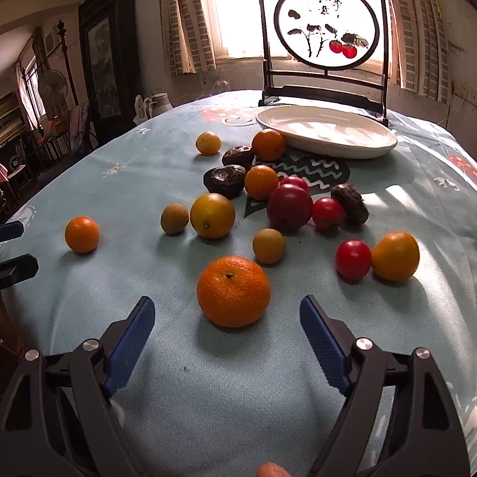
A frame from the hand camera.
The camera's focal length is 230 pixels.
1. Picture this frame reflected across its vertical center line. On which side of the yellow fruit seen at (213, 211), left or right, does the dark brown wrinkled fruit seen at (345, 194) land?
left
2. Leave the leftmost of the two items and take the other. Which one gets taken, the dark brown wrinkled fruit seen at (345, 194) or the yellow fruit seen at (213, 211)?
the dark brown wrinkled fruit
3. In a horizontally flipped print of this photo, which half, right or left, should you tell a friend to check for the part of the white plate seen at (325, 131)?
left
